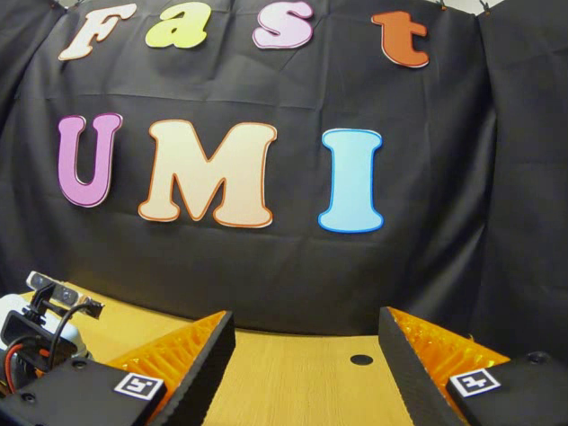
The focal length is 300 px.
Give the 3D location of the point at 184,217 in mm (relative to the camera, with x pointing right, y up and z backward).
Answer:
(-260, -19, -724)

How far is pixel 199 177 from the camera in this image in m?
0.721

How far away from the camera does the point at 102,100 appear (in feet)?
2.348

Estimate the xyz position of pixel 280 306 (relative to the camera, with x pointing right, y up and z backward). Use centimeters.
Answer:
(-1.2, -28.8, -74.1)

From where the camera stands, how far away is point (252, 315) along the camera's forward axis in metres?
0.746

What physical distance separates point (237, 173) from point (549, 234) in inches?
33.36

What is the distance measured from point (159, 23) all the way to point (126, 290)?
100.0 centimetres

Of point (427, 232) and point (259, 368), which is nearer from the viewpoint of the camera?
point (259, 368)

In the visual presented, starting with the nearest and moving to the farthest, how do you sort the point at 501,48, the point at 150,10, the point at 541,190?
the point at 541,190 < the point at 501,48 < the point at 150,10

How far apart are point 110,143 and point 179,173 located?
24.2cm

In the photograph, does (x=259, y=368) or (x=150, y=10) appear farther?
(x=150, y=10)

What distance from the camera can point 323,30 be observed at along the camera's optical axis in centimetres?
72.7

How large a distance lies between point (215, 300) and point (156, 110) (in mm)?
618

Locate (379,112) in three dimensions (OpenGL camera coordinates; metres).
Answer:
(0.265, 0.314, -0.726)

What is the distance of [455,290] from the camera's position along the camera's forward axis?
75.4 centimetres

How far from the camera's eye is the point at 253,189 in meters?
0.726

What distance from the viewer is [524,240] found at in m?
0.588

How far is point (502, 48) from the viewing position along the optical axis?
615 millimetres

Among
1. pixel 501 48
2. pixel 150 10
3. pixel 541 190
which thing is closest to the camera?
pixel 541 190

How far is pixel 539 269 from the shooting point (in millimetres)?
520

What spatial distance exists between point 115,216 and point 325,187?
59.3cm

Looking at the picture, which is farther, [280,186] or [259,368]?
[280,186]

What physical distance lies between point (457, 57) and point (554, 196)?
2.030 ft
